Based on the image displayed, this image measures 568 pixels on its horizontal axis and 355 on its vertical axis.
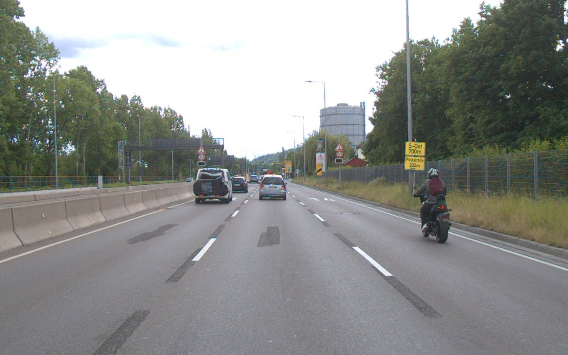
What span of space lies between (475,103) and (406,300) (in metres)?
34.5

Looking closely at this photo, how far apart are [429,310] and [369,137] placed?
7268cm

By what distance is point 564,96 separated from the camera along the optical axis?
39028 millimetres

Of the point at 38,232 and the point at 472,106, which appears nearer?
the point at 38,232

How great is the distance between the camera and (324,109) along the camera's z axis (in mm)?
68075

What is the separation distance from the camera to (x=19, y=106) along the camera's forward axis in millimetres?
63421

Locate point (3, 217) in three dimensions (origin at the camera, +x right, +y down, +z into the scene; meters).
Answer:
(-5.63, 0.77, 12.59)

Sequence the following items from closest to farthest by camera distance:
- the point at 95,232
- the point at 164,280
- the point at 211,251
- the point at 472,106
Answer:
the point at 164,280 < the point at 211,251 < the point at 95,232 < the point at 472,106

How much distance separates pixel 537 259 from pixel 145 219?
45.8ft

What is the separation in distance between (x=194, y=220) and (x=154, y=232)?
3.93 m

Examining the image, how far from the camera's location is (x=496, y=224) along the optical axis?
54.0 feet

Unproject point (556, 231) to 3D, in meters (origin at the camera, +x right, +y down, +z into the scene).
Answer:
(5.91, 1.12, 13.44)

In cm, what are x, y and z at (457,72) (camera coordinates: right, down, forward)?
(1193, -689, 4273)

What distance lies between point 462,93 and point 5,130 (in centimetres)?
4315

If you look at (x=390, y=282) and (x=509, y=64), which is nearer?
(x=390, y=282)

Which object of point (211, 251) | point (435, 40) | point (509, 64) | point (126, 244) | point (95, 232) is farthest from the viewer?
point (435, 40)

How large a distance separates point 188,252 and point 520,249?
694 cm

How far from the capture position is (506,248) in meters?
13.4

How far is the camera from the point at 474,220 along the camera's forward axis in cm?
1801

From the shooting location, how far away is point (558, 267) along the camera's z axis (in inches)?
417

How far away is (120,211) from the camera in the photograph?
22.2 metres

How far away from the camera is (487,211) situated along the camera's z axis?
18.6 metres

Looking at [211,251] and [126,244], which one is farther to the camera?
[126,244]
